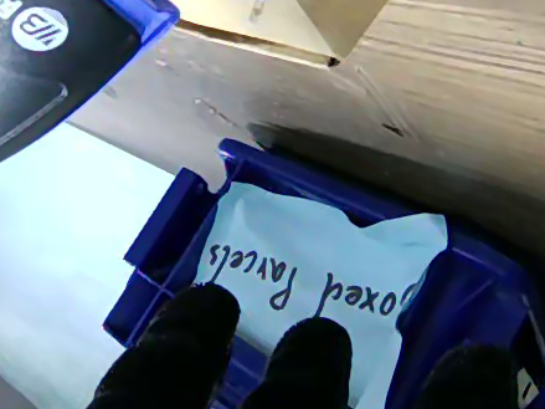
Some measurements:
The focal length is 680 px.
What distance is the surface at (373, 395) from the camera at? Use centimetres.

31.9 centimetres

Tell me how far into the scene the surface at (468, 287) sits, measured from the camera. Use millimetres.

332 millimetres

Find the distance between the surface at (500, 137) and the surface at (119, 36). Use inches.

6.2 inches

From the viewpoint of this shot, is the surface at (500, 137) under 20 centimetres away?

no

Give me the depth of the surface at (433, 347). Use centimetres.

32.5 centimetres

